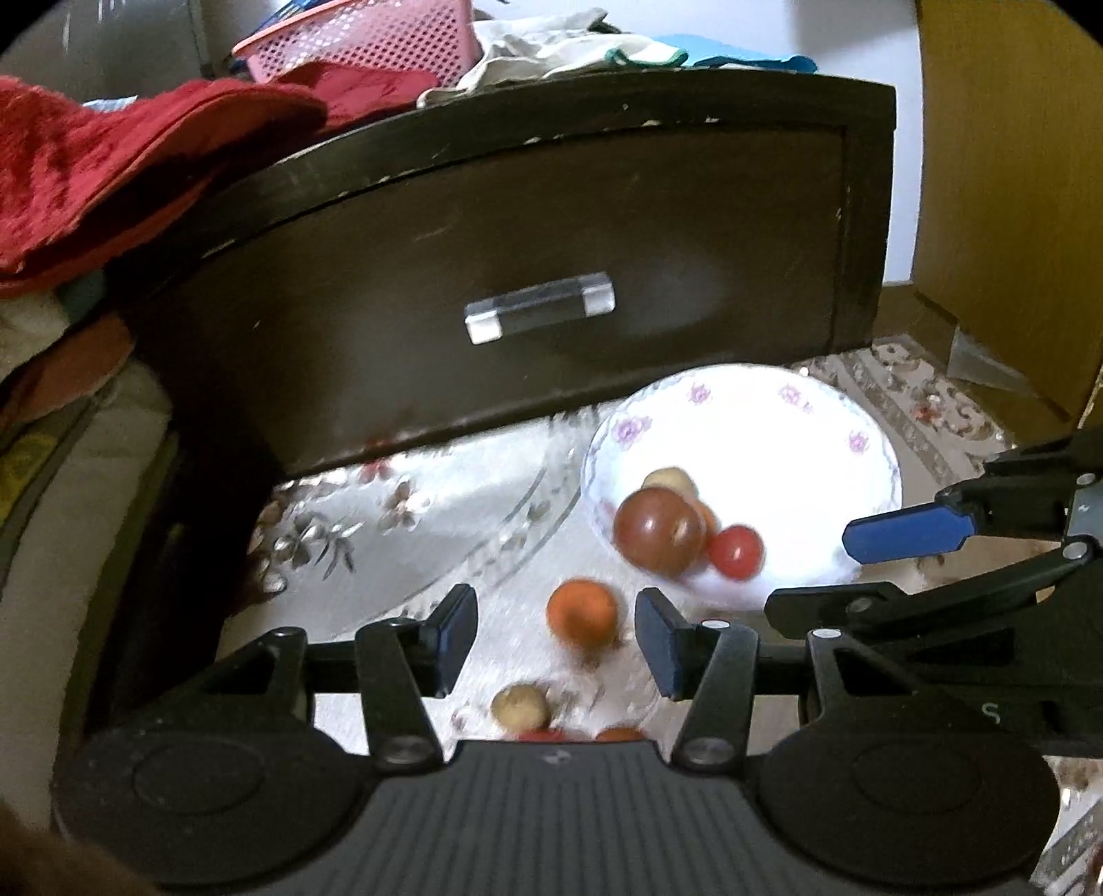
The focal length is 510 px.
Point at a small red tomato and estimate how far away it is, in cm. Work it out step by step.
Pixel: (737, 552)
Edges: (719, 572), (758, 533)
Size in the image = sqrt((758 - 719)**2 + (572 - 533)**2) = 55 px
Physical size ~ 2.6 cm
Distance from the camera = focal length * physical size / size in the image = 510 * 2.6 / 55 = 24.1 cm
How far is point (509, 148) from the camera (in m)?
0.24
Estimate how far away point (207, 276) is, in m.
0.25
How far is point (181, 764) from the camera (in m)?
0.04
